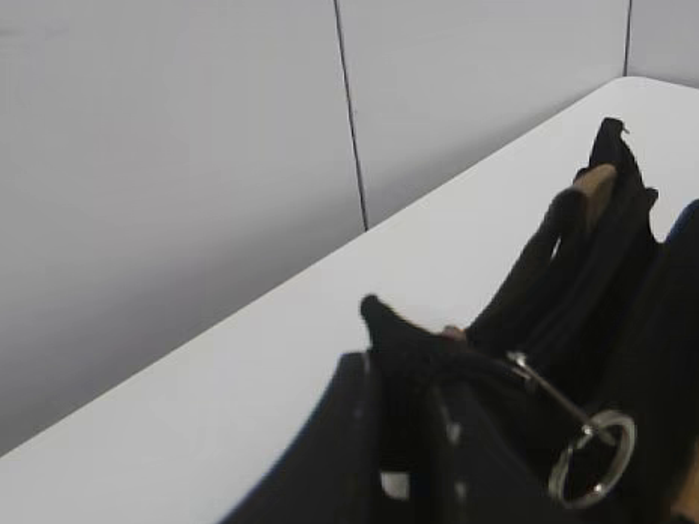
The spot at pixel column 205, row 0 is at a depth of 0.49 m.
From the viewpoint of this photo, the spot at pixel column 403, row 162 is 0.66 m away.
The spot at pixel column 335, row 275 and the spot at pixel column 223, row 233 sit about 0.10 m from each other.
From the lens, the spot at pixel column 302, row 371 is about 0.48 m away.
